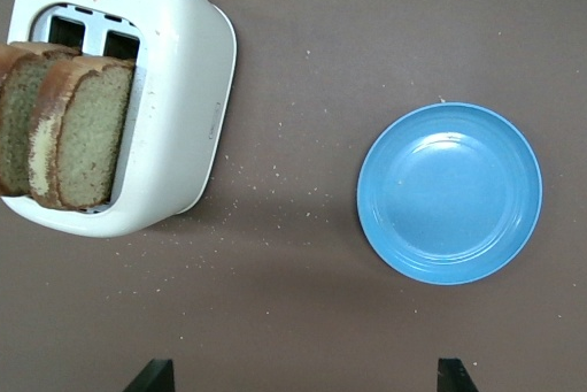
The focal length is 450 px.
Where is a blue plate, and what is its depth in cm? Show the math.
Location: (450, 179)
Endpoints: (366, 235), (532, 152)
Size in the image = sqrt((532 - 366)^2 + (235 - 152)^2) = 186 px
Actual size ≈ 19.7 cm
Depth = focal length * actual size / size in the image = 450 * 19.7 / 186 = 47.7 cm
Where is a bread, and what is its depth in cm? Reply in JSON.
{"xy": [6, 74], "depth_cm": 26.3}
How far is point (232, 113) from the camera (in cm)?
48.9
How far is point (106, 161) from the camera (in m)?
0.334
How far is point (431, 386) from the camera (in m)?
0.540
